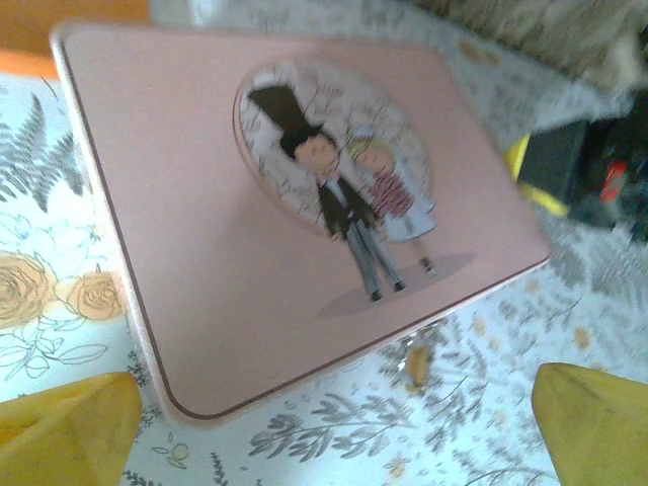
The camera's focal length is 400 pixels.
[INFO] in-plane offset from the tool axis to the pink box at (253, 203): Left: 34 mm; up: 13 mm
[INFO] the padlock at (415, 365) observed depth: 275 mm
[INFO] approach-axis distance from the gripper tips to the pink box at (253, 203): 92 mm
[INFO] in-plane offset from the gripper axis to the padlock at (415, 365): Right: 59 mm; down: 125 mm
